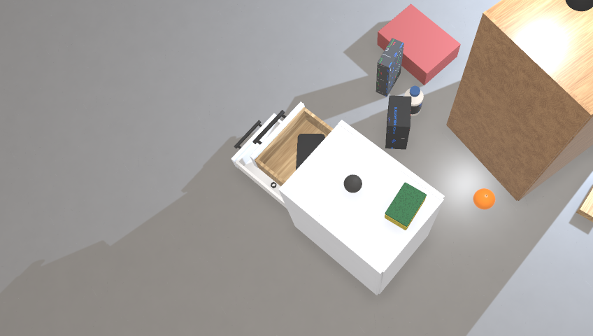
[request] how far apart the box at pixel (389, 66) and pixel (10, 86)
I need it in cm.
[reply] 131 centimetres
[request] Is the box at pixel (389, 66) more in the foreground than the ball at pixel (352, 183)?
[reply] No
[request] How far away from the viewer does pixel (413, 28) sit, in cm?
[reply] 179 centimetres
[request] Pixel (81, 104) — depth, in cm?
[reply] 192 centimetres
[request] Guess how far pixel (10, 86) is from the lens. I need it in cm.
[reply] 198 centimetres
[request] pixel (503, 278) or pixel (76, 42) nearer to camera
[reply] Pixel (503, 278)
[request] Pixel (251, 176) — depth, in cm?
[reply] 170 centimetres
